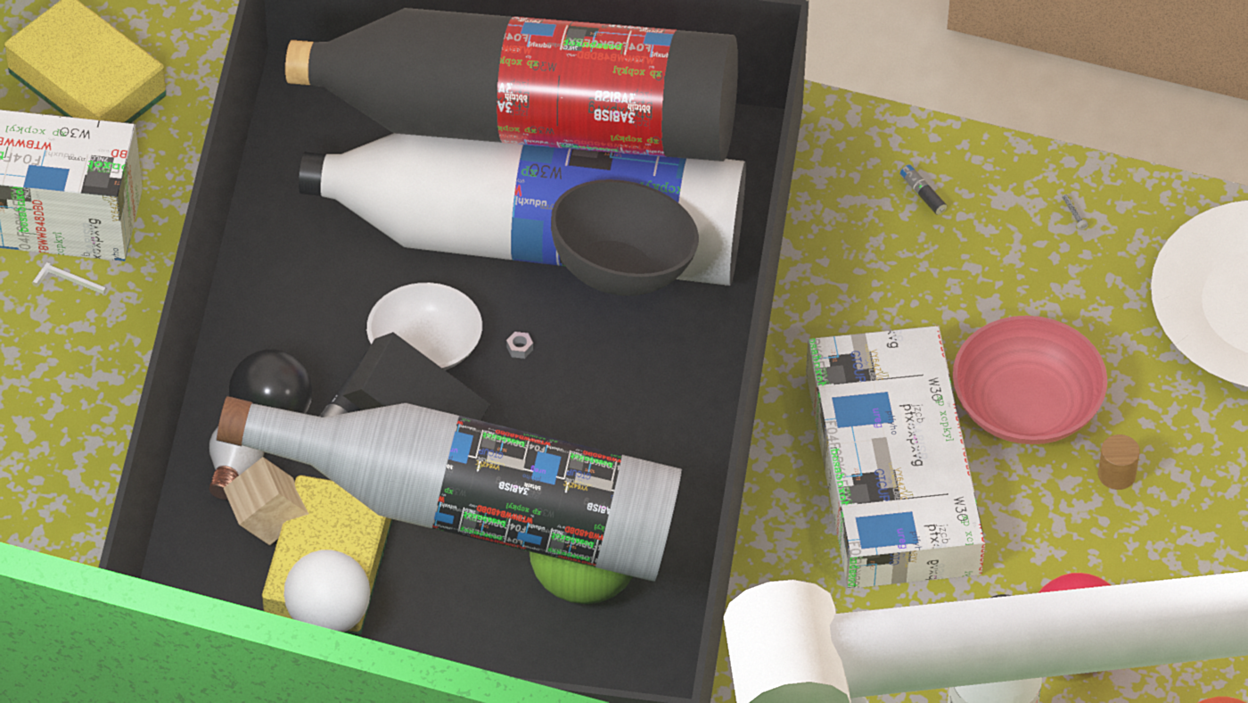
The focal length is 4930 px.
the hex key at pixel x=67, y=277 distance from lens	350 centimetres
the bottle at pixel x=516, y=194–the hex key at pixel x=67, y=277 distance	33 centimetres
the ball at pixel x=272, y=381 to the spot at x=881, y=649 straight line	70 centimetres
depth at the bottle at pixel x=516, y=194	344 centimetres
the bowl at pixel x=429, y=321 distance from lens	346 centimetres
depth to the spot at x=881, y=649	278 centimetres
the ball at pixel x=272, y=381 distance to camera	335 centimetres
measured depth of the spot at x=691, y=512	338 centimetres
